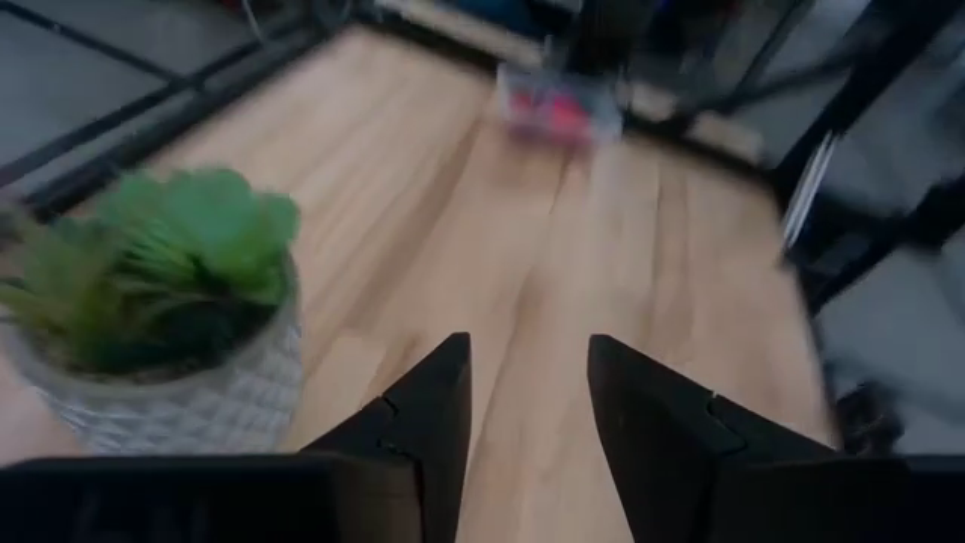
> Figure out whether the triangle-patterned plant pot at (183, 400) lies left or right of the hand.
My answer: left.
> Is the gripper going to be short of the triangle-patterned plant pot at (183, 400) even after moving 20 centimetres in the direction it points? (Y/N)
N
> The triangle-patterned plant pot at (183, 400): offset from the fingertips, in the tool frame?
You'd move 15.3 centimetres left, 7.7 centimetres down and 9.6 centimetres forward.
